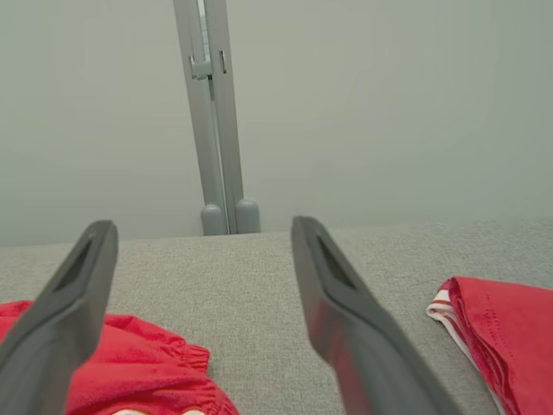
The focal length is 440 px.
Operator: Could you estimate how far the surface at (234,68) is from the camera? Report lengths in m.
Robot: Estimated at 0.654 m.
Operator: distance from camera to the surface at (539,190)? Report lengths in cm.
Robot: Around 76.1 cm.
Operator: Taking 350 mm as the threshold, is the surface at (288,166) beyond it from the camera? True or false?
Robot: True
